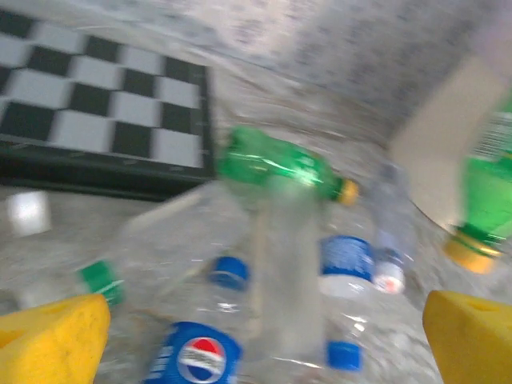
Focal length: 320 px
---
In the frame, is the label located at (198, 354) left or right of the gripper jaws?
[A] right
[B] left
[B] left
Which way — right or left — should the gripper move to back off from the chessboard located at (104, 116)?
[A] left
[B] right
[B] right
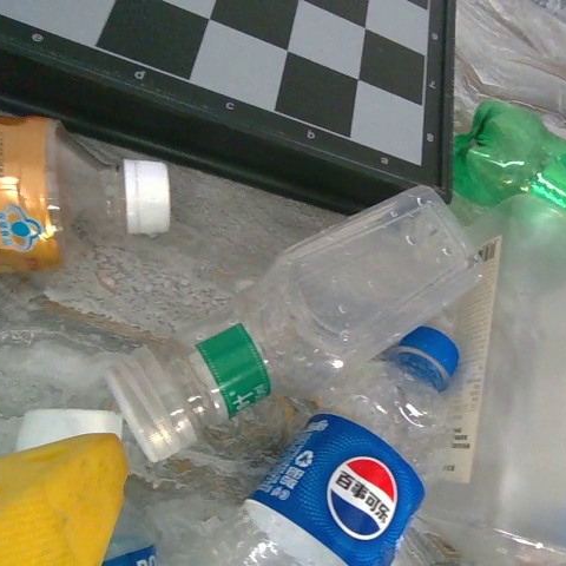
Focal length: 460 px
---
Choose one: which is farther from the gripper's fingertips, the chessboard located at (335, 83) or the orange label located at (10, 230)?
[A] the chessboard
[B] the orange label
[A] the chessboard
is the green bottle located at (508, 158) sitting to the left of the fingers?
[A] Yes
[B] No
[B] No
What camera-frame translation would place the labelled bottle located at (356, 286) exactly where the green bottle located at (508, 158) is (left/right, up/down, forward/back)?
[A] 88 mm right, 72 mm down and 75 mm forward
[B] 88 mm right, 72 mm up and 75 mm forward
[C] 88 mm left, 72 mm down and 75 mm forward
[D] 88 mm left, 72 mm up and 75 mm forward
[B] 88 mm right, 72 mm up and 75 mm forward
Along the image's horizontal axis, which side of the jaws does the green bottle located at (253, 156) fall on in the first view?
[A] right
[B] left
[B] left
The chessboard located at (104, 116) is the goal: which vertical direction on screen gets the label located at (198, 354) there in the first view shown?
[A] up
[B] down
[A] up
